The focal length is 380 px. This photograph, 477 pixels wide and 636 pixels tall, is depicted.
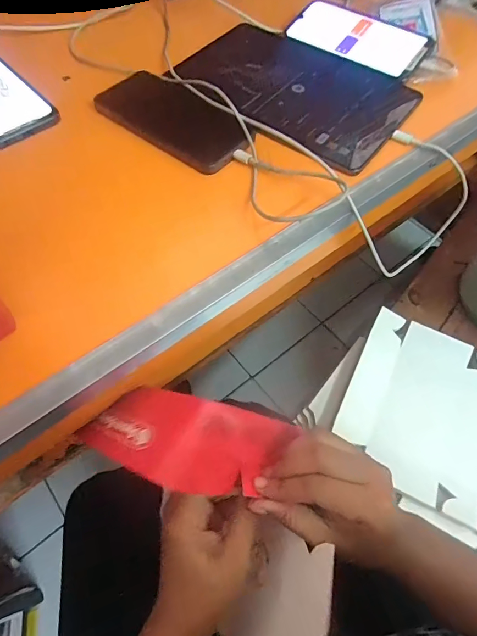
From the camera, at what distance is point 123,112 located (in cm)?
41.7

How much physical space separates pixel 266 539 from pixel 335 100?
439 millimetres

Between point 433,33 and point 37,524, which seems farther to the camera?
point 37,524

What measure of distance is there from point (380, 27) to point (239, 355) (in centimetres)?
84.6

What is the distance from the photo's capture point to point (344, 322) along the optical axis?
1.24 meters

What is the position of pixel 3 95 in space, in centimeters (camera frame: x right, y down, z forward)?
(-24.9, -23.5, 40.6)

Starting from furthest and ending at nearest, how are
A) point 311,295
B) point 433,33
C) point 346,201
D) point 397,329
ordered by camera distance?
1. point 311,295
2. point 397,329
3. point 433,33
4. point 346,201

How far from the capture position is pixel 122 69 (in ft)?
1.48

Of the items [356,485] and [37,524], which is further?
[37,524]

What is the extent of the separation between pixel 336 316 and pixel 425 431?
1.864 ft

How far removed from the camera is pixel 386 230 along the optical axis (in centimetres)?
121.8

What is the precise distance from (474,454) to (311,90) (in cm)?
63.5

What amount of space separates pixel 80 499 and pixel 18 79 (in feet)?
1.77

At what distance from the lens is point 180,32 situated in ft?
1.58

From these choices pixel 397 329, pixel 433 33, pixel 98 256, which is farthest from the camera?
pixel 397 329

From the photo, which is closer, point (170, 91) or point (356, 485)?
point (356, 485)

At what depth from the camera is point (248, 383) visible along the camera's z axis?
1145 millimetres

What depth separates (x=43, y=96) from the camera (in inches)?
15.95

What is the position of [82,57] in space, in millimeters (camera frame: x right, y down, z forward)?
(-189, -316, 465)

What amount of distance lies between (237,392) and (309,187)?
2.778ft

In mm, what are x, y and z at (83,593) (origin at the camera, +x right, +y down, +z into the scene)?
(-199, 355, 495)

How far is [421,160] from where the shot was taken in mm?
391

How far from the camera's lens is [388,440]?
741mm
